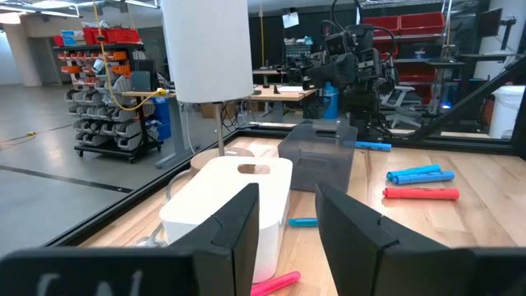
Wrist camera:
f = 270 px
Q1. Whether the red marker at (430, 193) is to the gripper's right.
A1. Yes.

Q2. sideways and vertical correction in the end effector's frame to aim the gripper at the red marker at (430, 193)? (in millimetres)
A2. You'd move 271 millimetres to the right and 168 millimetres down.

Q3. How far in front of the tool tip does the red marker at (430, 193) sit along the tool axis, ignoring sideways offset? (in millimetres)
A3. The red marker at (430, 193): 304 millimetres.

